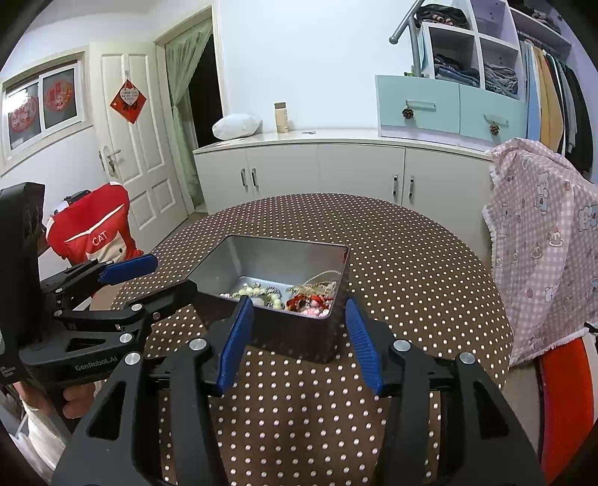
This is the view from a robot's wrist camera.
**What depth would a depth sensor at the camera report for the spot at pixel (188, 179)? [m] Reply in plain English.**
The spot at pixel (188, 179) sits about 2.23 m away.

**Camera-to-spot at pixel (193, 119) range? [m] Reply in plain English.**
Approximately 2.11 m.

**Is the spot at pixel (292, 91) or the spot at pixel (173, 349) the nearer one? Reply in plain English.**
The spot at pixel (173, 349).

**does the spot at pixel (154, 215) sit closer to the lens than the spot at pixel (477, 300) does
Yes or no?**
No

